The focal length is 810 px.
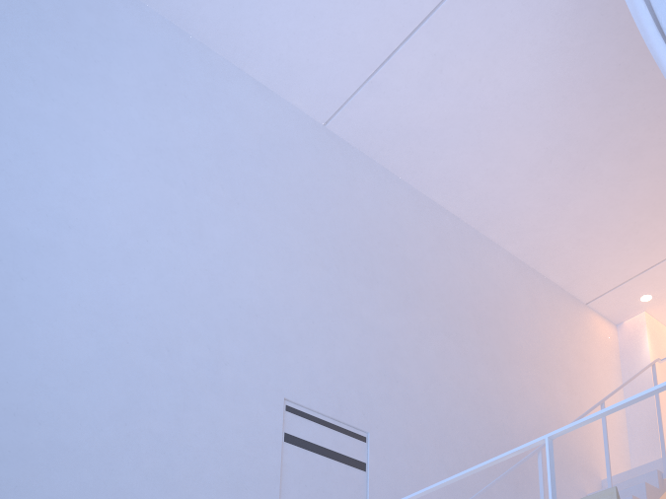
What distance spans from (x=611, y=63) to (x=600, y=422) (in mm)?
1598

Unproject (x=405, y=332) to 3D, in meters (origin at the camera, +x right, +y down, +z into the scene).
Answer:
(0.28, 0.31, 3.35)

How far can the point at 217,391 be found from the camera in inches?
103

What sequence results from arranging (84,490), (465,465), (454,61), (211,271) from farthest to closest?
(454,61)
(465,465)
(211,271)
(84,490)

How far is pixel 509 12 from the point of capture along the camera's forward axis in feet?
10.7

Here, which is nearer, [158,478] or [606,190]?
[158,478]

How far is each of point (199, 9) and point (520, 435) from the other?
1992 millimetres

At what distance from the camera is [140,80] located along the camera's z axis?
3.09 m

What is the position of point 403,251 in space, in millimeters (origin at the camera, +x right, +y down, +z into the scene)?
(289, 16, 3593)

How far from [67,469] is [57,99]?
3.87 feet

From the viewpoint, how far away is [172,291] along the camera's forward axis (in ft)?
8.87

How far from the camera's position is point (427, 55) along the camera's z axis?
11.1 ft

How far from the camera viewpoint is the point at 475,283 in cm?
384

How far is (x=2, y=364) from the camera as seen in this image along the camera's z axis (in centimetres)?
221

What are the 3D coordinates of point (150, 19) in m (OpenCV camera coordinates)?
(-0.61, -0.71, 3.27)

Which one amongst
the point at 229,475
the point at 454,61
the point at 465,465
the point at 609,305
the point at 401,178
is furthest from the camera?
the point at 609,305

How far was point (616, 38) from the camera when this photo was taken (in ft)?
10.8

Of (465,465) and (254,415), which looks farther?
(465,465)

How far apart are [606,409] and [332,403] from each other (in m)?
1.40

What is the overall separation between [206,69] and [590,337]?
7.41 feet

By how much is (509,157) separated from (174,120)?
140 centimetres

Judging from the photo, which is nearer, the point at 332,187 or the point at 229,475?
the point at 229,475

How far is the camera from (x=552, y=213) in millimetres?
3950
